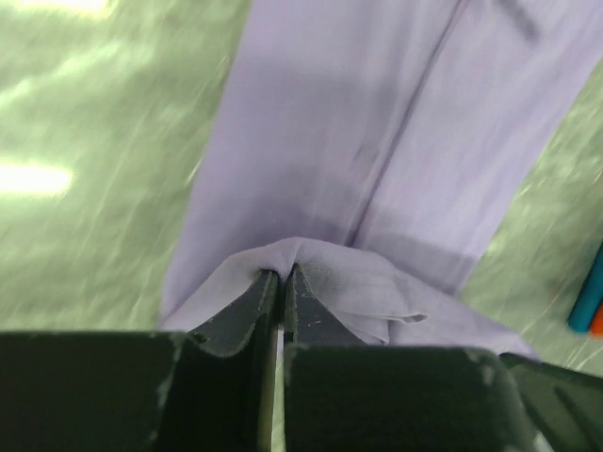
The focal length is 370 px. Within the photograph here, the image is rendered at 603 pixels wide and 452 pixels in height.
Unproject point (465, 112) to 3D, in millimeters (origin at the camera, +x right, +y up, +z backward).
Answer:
(112, 78, -247)

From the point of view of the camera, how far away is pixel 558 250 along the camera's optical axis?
13.79 inches

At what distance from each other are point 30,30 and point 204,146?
8.5 centimetres

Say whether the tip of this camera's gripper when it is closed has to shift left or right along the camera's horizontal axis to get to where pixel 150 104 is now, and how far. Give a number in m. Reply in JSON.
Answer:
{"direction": "left", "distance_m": 0.067}

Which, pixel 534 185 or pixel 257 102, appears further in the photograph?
pixel 534 185

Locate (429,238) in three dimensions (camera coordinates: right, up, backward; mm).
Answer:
(99, -8, -282)

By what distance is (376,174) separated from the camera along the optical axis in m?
0.241

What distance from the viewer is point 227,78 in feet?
0.610

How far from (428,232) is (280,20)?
17.9 centimetres

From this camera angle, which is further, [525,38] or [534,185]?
[534,185]

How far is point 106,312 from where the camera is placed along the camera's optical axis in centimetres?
21.3

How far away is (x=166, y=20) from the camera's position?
16.7cm

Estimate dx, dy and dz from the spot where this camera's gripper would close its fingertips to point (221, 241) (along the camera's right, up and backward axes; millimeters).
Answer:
(-41, 10, -71)

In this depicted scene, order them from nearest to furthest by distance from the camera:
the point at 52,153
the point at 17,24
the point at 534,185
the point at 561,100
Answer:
the point at 17,24, the point at 52,153, the point at 561,100, the point at 534,185

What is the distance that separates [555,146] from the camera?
11.47 inches

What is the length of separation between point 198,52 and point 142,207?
0.084 metres

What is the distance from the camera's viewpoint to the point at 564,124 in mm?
285

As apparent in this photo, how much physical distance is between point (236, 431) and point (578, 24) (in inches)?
12.88

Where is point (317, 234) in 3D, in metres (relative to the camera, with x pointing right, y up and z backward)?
(0.011, -0.004, -0.242)

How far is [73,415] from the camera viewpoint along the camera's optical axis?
1.17 inches

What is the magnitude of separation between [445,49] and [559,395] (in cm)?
22.6

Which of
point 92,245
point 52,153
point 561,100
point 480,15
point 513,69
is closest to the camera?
point 52,153

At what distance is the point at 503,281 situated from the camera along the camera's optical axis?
338mm

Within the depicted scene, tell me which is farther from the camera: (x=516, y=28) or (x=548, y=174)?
(x=548, y=174)

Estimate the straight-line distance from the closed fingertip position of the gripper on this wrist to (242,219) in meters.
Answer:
0.079

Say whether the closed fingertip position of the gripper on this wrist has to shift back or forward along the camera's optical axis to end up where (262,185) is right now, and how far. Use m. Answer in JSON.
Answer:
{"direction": "forward", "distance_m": 0.066}
